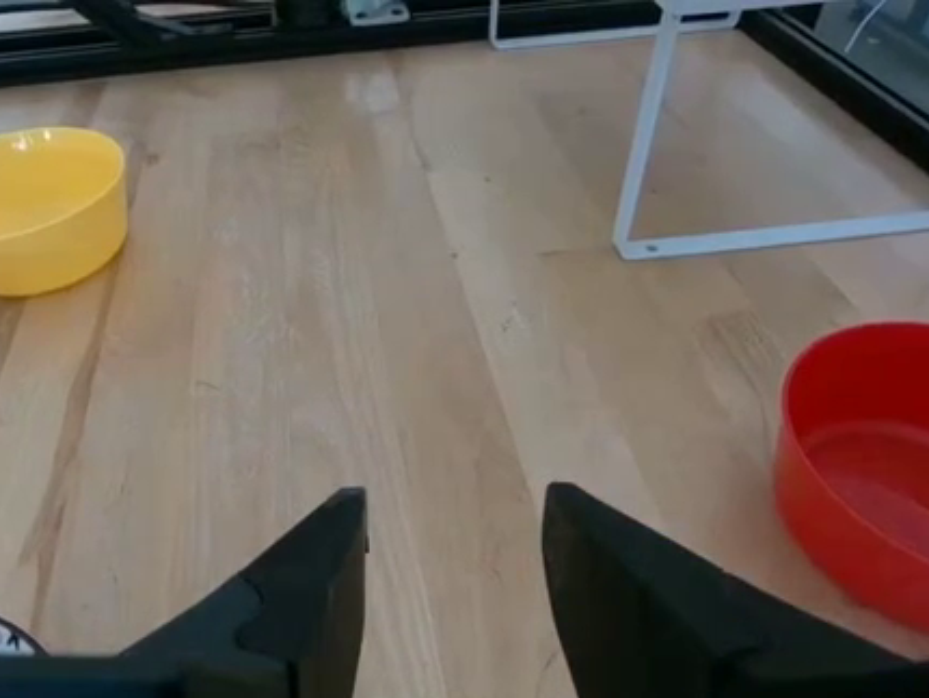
Distance from the jaw tips to the yellow bowl at [16, 206] along the approach axis? Use a full sentence. For the fingertips to be even with the yellow bowl at [16, 206], the arm must advance 34.8 centimeters.
Is the target, the yellow bowl at [16, 206], left or right of where the fingers are? Use a full sentence. Measured against the claw, the yellow bowl at [16, 206] lies left.
side-to-side offset of the red bowl at [923, 446] from fingertips
Use a full sentence. To line the gripper up with the red bowl at [923, 446], it needs to move 21.0 centimeters right.
